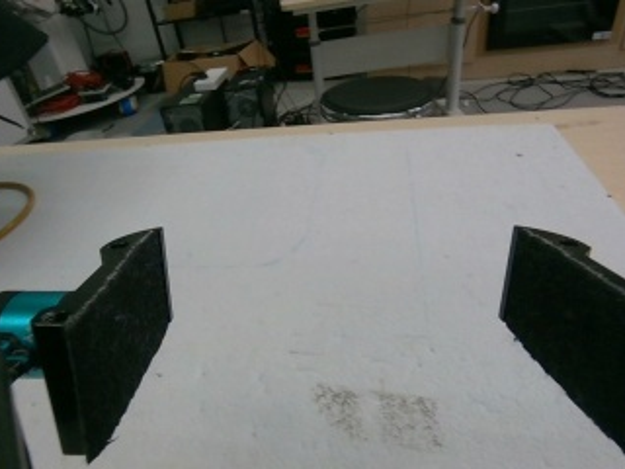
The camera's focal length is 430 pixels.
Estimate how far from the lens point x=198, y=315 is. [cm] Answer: 23.3 cm
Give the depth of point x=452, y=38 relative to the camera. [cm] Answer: 175.3 cm
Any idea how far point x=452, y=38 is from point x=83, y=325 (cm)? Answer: 196.9 cm
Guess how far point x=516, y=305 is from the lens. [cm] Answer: 10.2 cm
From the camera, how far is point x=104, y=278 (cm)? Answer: 7.5 cm
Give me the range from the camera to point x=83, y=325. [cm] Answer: 6.5 cm
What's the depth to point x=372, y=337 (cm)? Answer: 20.9 cm
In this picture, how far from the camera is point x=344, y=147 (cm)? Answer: 38.9 cm
